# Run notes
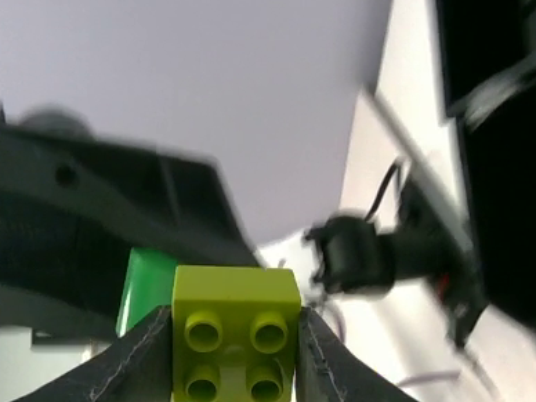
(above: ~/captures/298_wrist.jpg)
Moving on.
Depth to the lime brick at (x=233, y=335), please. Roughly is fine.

I'd say 14 cm.

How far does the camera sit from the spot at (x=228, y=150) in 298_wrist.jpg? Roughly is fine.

The camera is 84 cm from the spot at (x=228, y=150) in 298_wrist.jpg.

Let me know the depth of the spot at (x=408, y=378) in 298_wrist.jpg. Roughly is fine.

75 cm from the camera.

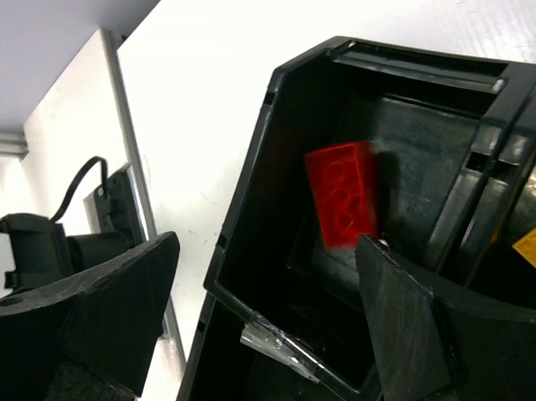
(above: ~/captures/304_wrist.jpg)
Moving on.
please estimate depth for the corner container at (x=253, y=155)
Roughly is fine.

Estimated at 20 cm.

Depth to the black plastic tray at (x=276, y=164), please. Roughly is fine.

Close to 21 cm.

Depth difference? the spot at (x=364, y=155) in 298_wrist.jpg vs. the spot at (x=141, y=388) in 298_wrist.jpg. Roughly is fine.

My estimate is 73 cm.

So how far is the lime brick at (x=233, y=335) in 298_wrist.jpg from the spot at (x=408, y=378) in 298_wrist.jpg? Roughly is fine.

Looks like 68 cm.

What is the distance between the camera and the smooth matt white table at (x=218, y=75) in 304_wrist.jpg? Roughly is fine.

33 cm from the camera.

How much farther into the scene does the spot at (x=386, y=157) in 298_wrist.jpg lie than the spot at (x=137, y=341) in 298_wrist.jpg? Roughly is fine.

About 63 cm further away.

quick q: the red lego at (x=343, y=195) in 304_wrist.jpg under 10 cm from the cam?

No

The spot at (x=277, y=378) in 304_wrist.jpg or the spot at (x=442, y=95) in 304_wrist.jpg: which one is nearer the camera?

I'd say the spot at (x=442, y=95) in 304_wrist.jpg.

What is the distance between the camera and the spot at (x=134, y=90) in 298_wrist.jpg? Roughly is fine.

Depth: 74 cm.

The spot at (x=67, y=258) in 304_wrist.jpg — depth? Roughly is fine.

It's 34 cm away.

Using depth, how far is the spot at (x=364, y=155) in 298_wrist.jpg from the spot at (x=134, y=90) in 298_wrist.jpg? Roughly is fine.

Best guess: 34 cm.

